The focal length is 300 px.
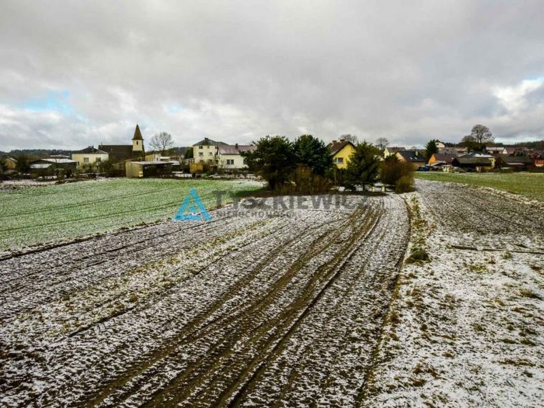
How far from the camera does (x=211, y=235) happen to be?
14.3m

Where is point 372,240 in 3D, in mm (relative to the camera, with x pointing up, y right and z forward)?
(-1635, 4507, 13391)

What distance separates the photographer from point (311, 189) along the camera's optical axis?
106ft

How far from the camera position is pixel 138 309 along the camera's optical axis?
282 inches

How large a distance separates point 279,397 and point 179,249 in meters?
8.64

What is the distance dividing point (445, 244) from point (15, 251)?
17.2m

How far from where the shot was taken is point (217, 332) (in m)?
6.25

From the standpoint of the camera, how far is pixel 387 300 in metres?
7.62

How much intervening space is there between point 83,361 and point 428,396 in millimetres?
5773

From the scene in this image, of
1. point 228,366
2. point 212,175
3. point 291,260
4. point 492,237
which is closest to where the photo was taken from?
point 228,366

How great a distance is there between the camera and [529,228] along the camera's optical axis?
14.6 m

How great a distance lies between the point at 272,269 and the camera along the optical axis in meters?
9.78

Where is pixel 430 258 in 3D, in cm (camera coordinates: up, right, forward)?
(-195, 562, 1059)

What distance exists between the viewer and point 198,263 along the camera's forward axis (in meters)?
10.4

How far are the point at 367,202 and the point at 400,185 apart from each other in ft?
32.9

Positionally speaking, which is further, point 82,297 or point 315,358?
point 82,297

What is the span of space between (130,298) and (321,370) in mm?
5230

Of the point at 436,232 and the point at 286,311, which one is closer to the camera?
the point at 286,311

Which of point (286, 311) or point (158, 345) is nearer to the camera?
point (158, 345)

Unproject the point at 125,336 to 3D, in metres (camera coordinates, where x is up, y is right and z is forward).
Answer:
(-2.69, -2.97, 6.04)

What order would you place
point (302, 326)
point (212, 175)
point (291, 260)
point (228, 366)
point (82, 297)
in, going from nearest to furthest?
1. point (228, 366)
2. point (302, 326)
3. point (82, 297)
4. point (291, 260)
5. point (212, 175)

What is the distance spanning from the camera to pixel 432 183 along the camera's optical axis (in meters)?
42.5

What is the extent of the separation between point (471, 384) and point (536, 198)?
2605cm
